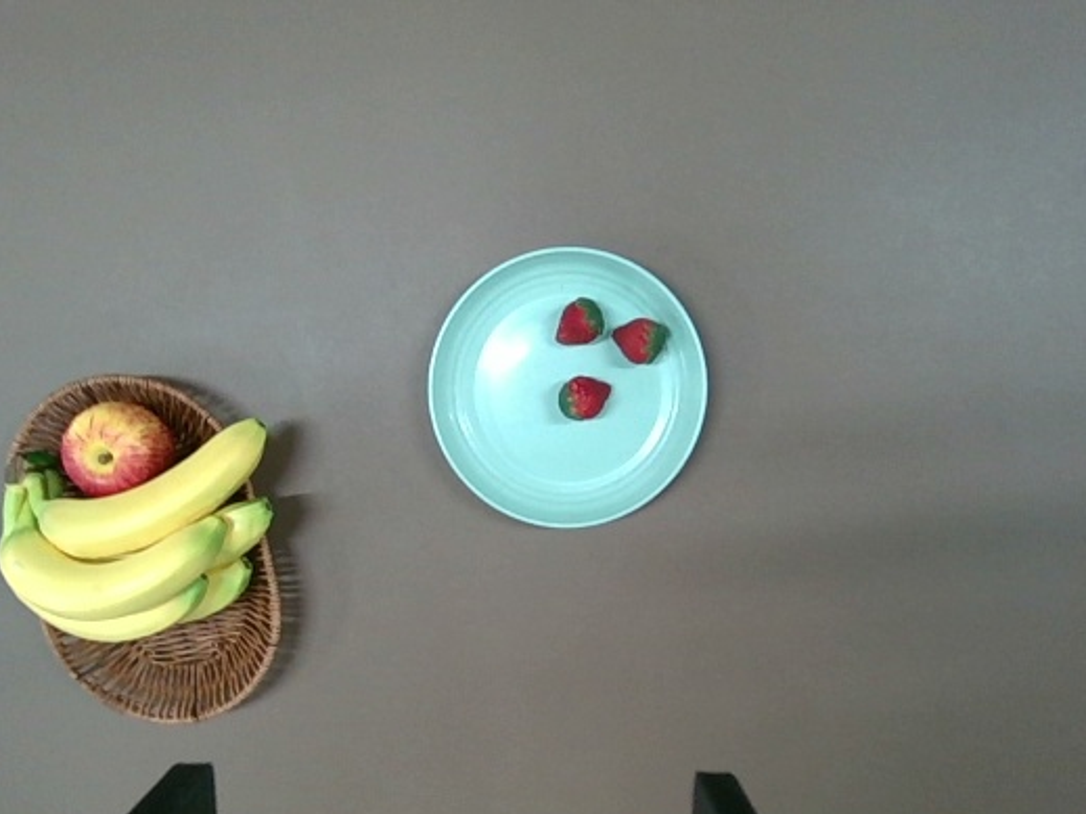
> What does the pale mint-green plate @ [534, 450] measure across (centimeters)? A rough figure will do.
I'd put it at 20 centimeters.
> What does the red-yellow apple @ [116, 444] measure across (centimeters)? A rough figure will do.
I'd put it at 8 centimeters.
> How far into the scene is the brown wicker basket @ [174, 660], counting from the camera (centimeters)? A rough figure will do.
Around 67 centimeters.
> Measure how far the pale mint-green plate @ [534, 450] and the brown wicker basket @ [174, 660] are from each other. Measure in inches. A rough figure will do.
Around 14 inches, point to point.
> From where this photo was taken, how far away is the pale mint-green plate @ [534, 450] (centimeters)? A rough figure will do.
Roughly 61 centimeters from the viewpoint.
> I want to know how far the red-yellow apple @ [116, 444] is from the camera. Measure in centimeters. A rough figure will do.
About 58 centimeters from the camera.
